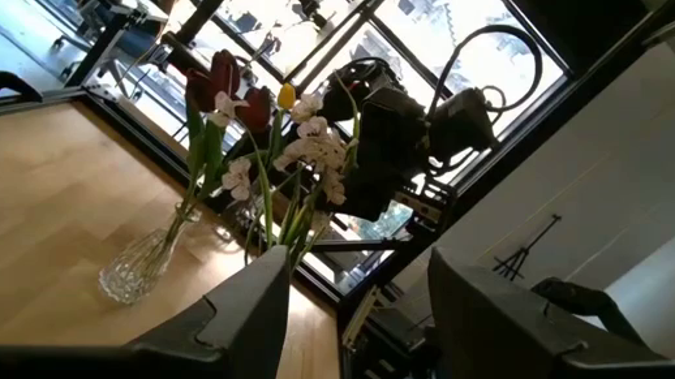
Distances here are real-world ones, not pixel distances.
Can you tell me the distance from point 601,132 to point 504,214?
99.3cm

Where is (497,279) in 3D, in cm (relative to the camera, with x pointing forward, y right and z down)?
(8.2, 3.0, 1.7)

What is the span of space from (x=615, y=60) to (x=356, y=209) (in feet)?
2.40

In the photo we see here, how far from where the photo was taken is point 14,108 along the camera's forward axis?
2.060ft

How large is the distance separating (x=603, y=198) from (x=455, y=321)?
13.739 feet

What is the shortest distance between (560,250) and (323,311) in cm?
345.1

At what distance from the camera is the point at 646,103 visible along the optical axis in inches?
136.37

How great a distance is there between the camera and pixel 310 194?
0.37m

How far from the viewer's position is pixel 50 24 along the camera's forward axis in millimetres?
3066

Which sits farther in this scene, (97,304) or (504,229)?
(504,229)

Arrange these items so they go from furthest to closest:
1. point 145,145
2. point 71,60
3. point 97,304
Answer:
point 71,60 > point 145,145 > point 97,304

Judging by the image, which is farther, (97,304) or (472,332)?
(97,304)

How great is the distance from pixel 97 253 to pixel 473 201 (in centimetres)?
70.7

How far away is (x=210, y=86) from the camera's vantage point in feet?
1.35

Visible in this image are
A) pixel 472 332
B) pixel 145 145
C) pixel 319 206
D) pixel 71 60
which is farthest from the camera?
pixel 71 60

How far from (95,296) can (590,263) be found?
13.397 ft

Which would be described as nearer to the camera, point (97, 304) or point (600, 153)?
point (97, 304)

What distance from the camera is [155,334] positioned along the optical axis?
0.208 feet

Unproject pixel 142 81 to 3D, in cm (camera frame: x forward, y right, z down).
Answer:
(313.3, -149.4, -82.9)

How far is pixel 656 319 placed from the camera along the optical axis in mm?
3009

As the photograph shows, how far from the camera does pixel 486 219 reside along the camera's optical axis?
376.1cm

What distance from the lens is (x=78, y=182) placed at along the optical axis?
623 mm

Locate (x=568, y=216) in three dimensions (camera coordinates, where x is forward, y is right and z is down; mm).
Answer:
(3707, 1963, 234)
